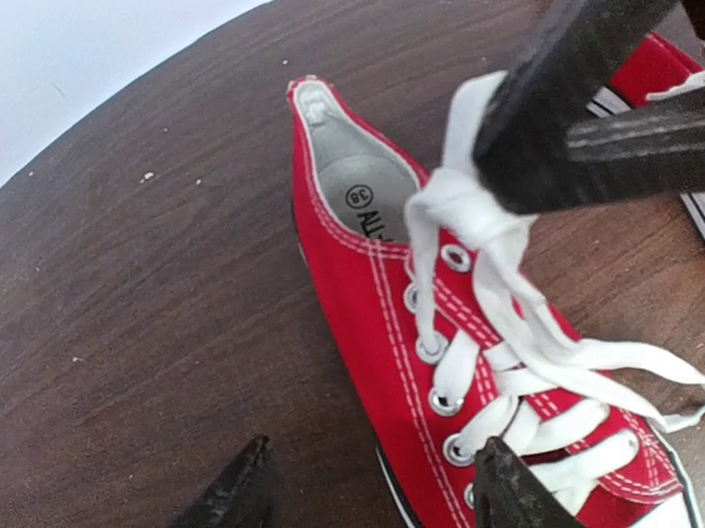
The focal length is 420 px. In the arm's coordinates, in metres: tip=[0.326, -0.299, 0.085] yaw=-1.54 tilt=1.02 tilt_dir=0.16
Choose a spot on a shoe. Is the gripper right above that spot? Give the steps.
Shoe: at (458, 356)
Where the gripper would land: (397, 464)
Error right in the image ≈ 0.022 m
Error up in the image ≈ 0.028 m
Image right, in the arm's axes = (cos(yaw), sin(yaw)) = (cos(-1.54), sin(-1.54)) = (0.031, -1.000)
Image up, in the arm's axes = (-sin(yaw), cos(yaw)) = (1.000, 0.031)
Move = error right × image right + error up × image up = 0.022 × (0.031, -1.000) + 0.028 × (1.000, 0.031) = (0.029, -0.021) m
Target = tip + move = (0.326, -0.299) + (0.029, -0.021) = (0.355, -0.320) m
Length of the move = √(0.029² + (-0.021)²) = 0.036 m
Lined up (within 0.02 m)? 0.036 ≥ 0.02, so no
